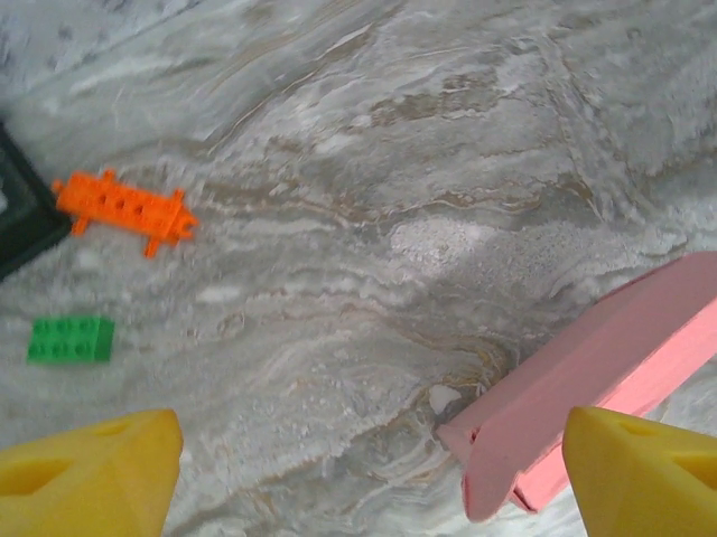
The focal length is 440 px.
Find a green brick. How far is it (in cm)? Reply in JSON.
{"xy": [63, 340], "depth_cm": 30.2}
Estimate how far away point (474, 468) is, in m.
0.189
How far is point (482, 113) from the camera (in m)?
0.378
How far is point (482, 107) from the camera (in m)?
0.380
